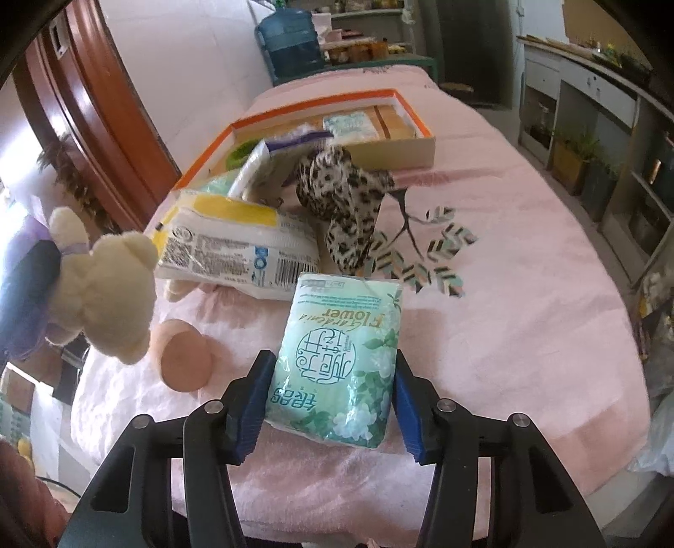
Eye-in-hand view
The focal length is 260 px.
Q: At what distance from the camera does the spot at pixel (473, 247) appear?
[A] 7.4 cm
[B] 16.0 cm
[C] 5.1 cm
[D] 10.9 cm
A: [B]
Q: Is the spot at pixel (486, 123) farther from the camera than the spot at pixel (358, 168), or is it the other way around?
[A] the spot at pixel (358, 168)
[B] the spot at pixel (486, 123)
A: [B]
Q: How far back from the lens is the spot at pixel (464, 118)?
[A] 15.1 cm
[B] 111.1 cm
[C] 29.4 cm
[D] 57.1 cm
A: [C]
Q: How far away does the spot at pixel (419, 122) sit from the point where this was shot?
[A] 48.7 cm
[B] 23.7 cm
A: [B]
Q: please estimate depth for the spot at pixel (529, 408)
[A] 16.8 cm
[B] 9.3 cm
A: [B]
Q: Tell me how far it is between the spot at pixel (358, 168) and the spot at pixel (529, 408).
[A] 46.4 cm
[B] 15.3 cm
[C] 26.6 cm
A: [B]
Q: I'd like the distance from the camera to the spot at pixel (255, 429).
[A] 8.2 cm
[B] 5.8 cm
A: [A]
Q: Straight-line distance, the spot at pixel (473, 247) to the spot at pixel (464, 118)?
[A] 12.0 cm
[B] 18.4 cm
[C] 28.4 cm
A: [C]
